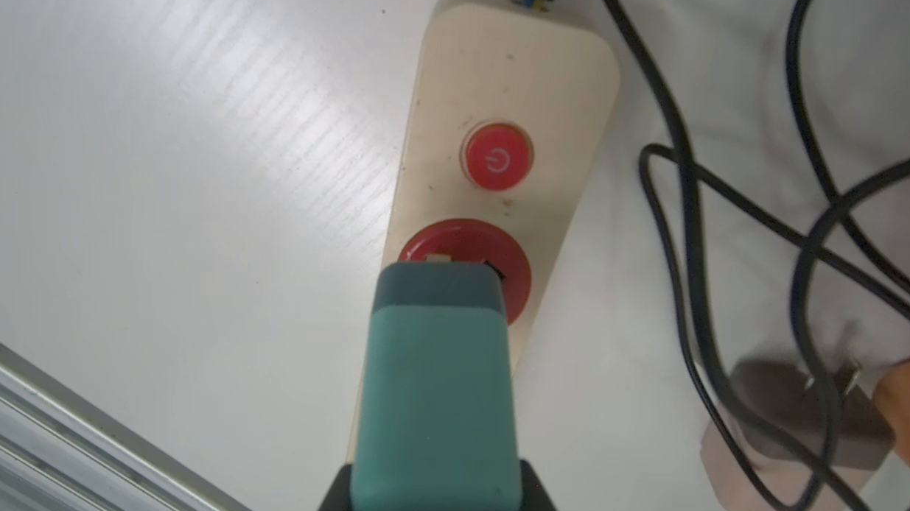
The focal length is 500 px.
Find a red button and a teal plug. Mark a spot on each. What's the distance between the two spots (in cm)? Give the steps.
Red button: pixel (497, 146), depth ≈ 11.5 cm
Teal plug: pixel (438, 459), depth ≈ 7.0 cm
Offset across the image ≈ 4.9 cm
Depth offset = 11.5 - 7.0 = 4.5 cm
Distance = √(offset across the image² + depth offset²) = √(4.9² + 4.5²) = 6.7 cm
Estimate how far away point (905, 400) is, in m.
0.165
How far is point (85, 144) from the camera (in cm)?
15.9
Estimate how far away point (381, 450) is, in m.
0.071
